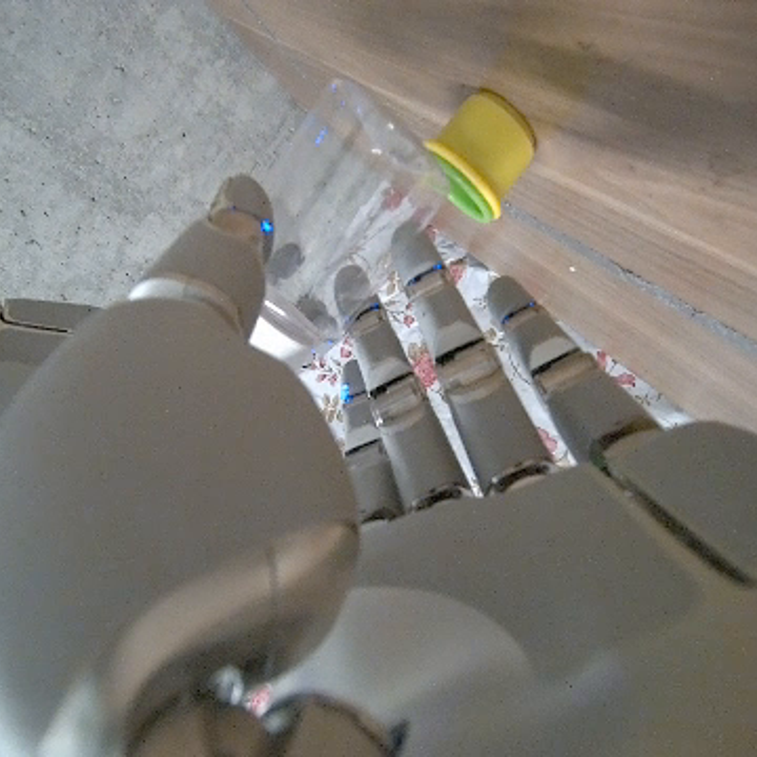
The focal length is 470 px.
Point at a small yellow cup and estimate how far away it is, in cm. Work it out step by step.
Pixel: (480, 154)
Opposite edges: (449, 122), (513, 183)
Size in the image = √((513 − 449)² + (183 − 122)²) = 88 px
Real size ≈ 4.2 cm
Depth = focal length × real size ÷ size in the image = 470 × 4.2 ÷ 88 = 22.4 cm
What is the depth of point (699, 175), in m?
0.164
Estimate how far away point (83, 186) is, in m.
0.696
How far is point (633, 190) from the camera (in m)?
0.203
